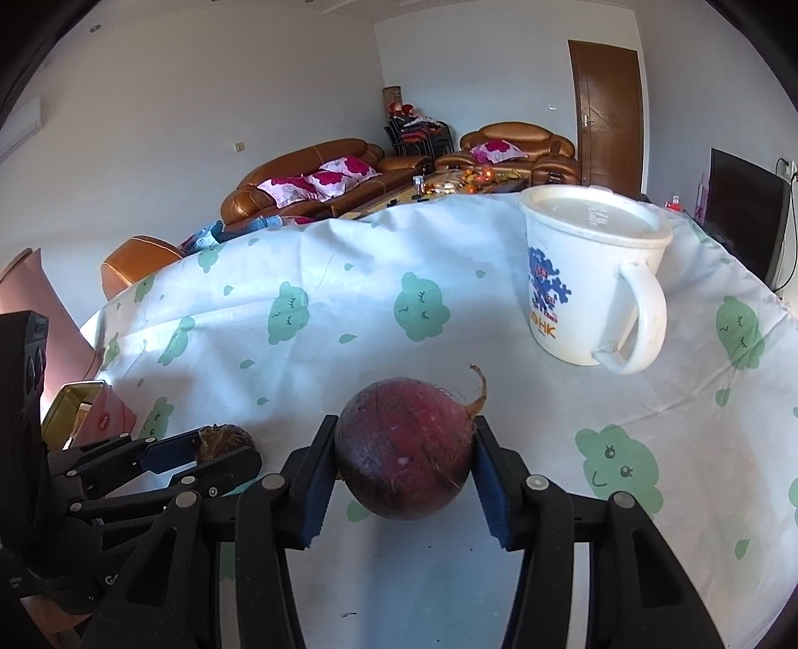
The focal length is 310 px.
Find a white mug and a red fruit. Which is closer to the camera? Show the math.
White mug: pixel (597, 244), depth: about 11.8 cm
Red fruit: pixel (403, 436), depth: about 9.0 cm
Compare the depths: 9.0 < 11.8
Closer to the camera: red fruit
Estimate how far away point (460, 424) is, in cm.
9.8
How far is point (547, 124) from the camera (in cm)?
269.7
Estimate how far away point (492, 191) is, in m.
1.615
